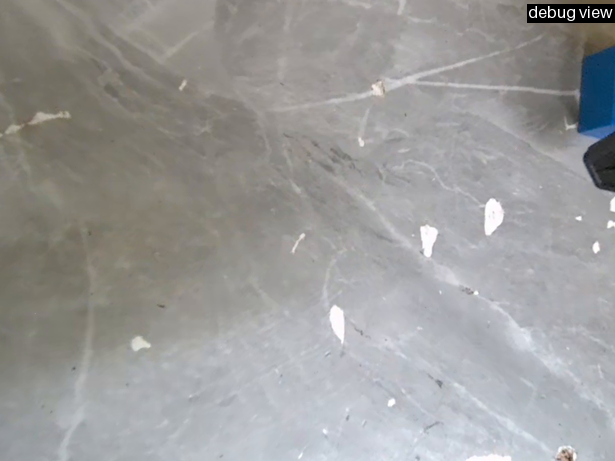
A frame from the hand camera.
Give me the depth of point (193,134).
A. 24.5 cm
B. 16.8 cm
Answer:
B
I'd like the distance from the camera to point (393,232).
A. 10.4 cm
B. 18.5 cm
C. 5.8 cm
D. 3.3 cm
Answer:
B
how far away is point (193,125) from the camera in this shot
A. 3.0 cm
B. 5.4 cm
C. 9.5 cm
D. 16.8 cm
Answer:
D
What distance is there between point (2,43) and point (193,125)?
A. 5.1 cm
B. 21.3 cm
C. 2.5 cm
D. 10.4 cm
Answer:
A
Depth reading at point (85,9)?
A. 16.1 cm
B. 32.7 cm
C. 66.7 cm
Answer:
A
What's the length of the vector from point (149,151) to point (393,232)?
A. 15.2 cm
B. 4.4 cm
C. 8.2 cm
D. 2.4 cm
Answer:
C
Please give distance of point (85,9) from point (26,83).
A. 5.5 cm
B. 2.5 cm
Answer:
B
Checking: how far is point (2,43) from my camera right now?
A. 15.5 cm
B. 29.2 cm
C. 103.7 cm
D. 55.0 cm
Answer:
A
